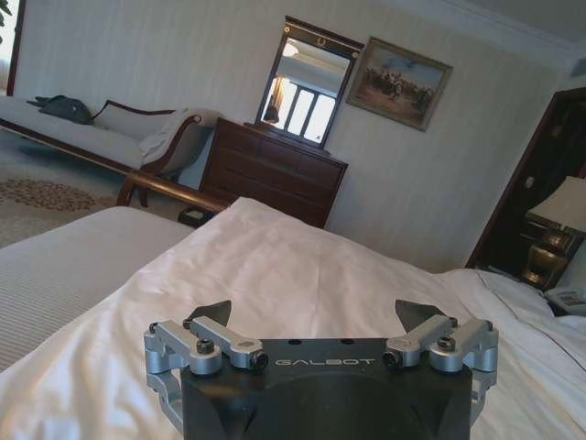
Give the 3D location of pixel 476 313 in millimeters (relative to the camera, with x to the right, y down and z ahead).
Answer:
(664, 320, 1313)

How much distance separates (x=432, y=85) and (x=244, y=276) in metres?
3.025

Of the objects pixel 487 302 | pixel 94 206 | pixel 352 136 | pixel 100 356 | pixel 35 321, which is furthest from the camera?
pixel 352 136

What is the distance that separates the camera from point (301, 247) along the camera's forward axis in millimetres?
1282

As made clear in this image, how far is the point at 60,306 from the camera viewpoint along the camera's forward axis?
84.1 centimetres

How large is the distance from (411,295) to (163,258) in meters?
0.815

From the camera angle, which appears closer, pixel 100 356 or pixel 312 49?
pixel 100 356

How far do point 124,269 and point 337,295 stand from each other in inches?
25.31

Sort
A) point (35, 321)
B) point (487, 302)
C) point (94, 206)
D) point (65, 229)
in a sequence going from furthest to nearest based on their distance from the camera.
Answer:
point (94, 206)
point (487, 302)
point (65, 229)
point (35, 321)

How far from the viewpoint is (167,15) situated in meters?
3.191

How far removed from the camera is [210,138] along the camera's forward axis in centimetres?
325.1

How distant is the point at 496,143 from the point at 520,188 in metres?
0.465

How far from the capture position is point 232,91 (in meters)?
3.324

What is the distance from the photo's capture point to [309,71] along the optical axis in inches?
127.65

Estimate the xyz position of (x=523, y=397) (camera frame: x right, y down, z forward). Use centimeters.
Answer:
(53.4, 40.1, 83.8)

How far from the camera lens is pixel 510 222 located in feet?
11.017

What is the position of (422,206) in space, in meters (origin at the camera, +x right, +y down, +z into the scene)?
(1.241, -0.179, 3.503)

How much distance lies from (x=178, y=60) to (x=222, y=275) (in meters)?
3.009

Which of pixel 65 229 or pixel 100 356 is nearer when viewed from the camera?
pixel 100 356

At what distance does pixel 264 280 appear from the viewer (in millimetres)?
938

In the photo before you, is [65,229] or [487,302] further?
[487,302]

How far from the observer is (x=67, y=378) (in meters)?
0.462

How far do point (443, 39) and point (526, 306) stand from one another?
105.02 inches
